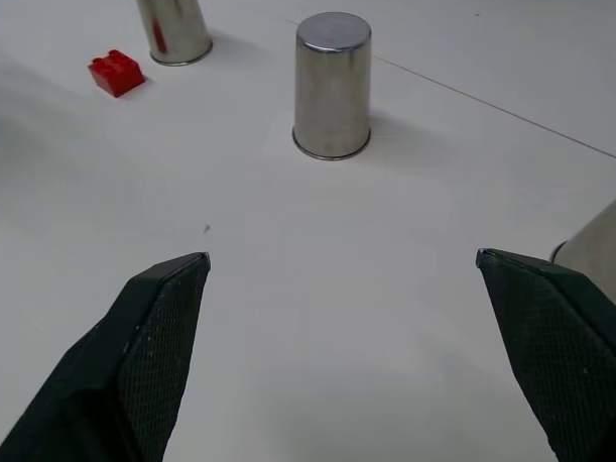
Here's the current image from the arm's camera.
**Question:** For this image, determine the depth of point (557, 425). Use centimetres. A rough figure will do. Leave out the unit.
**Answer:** 7

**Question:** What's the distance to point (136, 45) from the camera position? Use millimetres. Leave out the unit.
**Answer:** 375

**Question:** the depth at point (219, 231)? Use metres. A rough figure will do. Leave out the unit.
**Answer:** 0.25

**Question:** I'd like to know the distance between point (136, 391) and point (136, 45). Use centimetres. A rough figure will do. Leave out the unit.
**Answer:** 40

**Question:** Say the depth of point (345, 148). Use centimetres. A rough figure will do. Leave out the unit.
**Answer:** 28

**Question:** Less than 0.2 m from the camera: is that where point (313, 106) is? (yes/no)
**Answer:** No.

